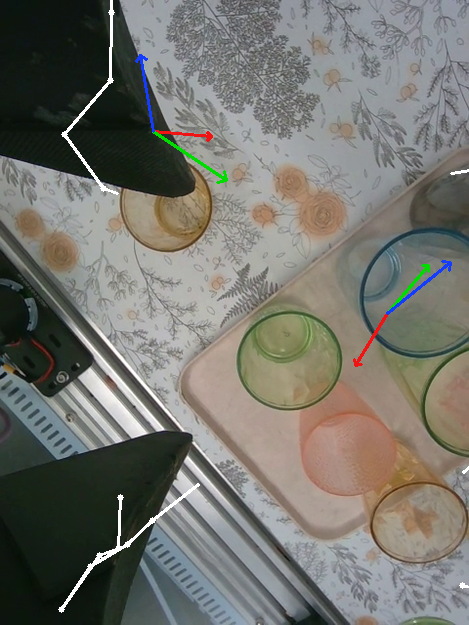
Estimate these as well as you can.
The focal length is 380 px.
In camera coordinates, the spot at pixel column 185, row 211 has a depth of 37 cm.
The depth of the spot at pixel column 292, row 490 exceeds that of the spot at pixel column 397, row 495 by 8 cm.
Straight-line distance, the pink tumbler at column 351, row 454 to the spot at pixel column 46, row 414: 33 cm.
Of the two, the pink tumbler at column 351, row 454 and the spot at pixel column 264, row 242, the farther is the spot at pixel column 264, row 242.
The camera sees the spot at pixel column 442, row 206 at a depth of 29 cm.
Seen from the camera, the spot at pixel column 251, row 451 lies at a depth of 42 cm.
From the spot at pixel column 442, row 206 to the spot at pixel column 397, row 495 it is 26 cm.
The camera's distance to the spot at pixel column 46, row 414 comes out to 43 cm.
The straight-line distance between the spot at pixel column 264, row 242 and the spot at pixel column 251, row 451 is 23 cm.
